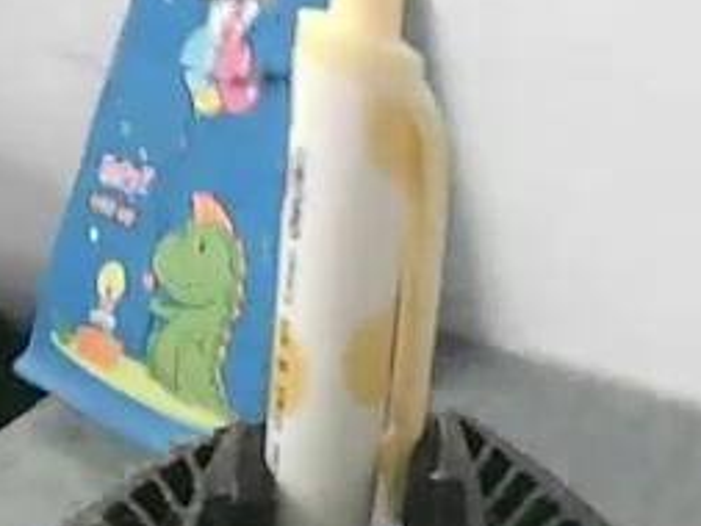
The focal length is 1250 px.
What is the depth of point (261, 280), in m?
0.632
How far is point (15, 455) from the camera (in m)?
0.658
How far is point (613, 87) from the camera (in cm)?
56.8
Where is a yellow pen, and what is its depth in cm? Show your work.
Location: (336, 186)
Endpoints: (276, 380), (428, 392)
Size in pixels = √((428 − 276)² + (392 − 380)²) = 152 px
Real size ≈ 1.5 cm
Depth = focal length × real size ÷ size in pixels = 1250 × 1.5 ÷ 152 = 12.3 cm
